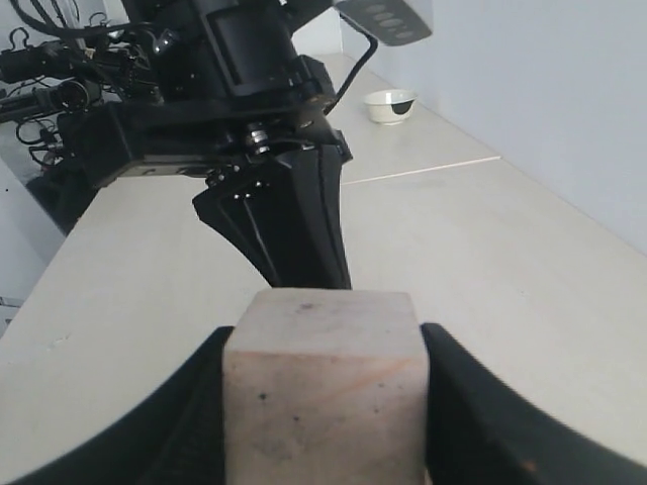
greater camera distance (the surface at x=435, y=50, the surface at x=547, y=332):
surface at x=435, y=50
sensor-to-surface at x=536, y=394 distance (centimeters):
39.8
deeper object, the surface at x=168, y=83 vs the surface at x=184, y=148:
surface at x=168, y=83
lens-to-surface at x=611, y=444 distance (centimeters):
35.2
